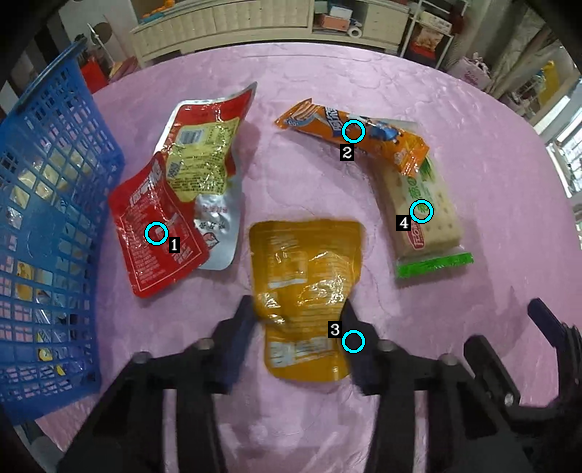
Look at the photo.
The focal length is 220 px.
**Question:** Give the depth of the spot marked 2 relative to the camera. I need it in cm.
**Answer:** The depth is 12.4 cm.

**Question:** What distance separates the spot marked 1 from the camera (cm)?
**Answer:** Looks like 11.8 cm.

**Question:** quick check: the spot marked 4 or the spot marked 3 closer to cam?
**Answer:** That's the spot marked 3.

